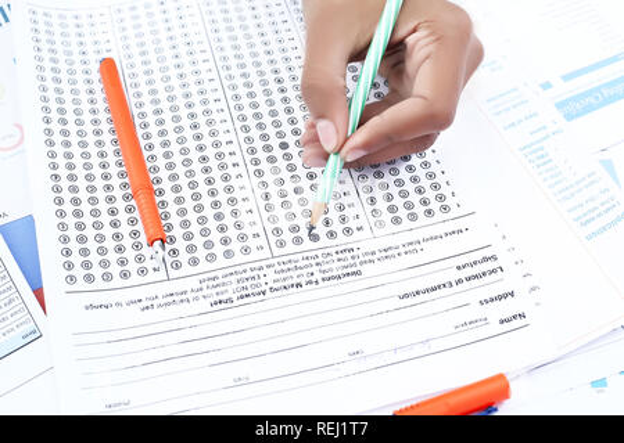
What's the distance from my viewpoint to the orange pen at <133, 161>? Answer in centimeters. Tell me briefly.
49.2 cm, roughly.
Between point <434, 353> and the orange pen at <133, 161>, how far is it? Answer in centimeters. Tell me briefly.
Straight line: 19.9 cm.
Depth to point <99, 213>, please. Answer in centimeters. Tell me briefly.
Maybe 48.2 cm.
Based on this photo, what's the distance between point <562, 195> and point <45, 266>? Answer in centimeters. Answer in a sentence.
My estimate is 29.3 cm.
